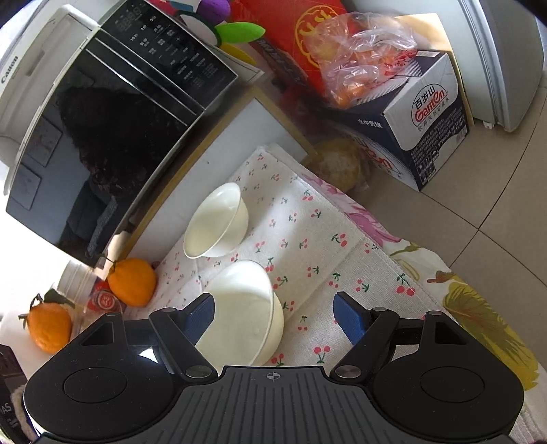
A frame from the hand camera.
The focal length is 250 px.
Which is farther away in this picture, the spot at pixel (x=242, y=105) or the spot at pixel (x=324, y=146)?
spot at pixel (x=324, y=146)
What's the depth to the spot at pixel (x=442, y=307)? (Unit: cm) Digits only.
13.6
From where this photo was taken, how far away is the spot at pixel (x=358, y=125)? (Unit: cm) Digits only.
48.8
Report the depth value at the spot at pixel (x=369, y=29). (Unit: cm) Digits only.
35.2
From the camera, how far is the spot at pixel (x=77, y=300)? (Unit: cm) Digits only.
39.6
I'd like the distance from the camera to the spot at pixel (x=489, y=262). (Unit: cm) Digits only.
35.2
